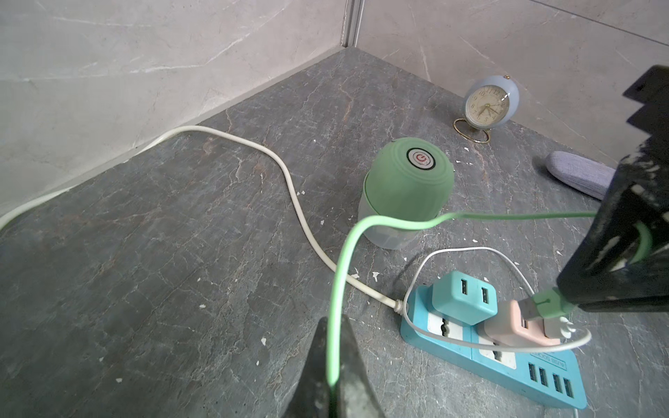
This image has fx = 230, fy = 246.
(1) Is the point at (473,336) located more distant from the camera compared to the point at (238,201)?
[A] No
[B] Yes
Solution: A
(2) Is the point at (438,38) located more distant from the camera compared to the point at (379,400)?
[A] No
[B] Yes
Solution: B
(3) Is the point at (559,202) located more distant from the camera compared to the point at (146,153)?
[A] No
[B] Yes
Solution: B
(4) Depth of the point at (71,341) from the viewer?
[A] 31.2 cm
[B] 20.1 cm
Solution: B
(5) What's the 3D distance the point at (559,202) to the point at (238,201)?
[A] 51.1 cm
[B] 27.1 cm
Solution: A
